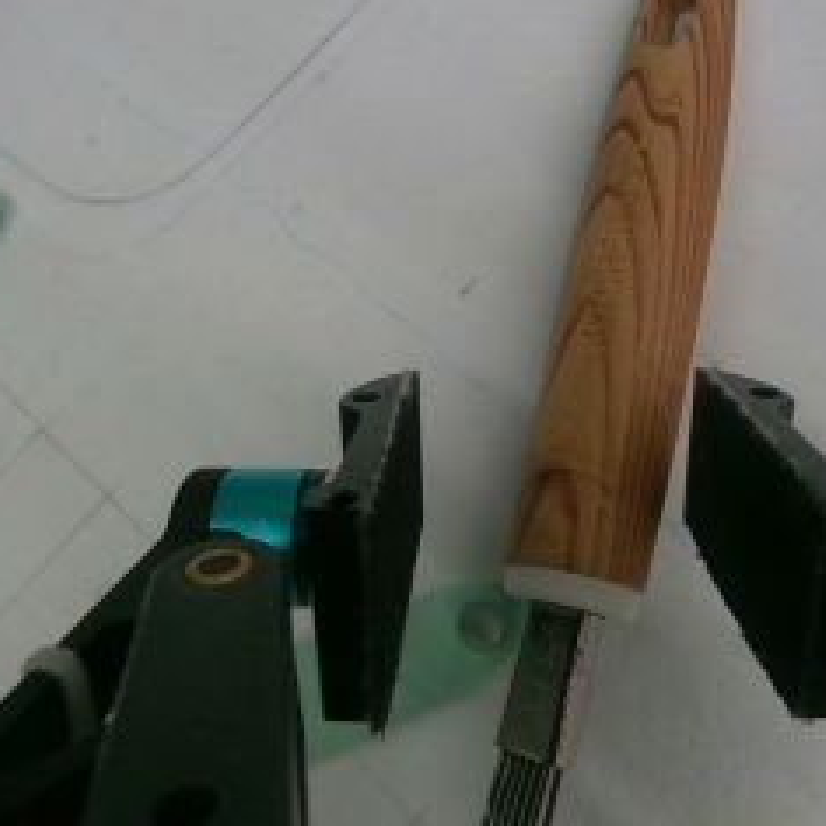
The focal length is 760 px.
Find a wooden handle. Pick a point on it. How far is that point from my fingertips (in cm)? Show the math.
Where the fingertips would meet: pixel (540, 449), depth ~ 11.2 cm
Wooden handle: pixel (607, 425), depth ~ 10.6 cm
Ahead = object depth - fingertip depth = 10.6 - 11.2 = -0.6 cm
Right of the fingertips ~ 0.9 cm
Down from the fingertips ~ -0.4 cm
Total distance = sqrt(ahead**2 + right**2 + down**2) = sqrt((-0.6)**2 + 0.9**2 + (-0.4)**2) = 1.2 cm
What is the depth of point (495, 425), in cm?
13.2
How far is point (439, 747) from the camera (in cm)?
12.1
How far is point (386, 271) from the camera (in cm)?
14.1
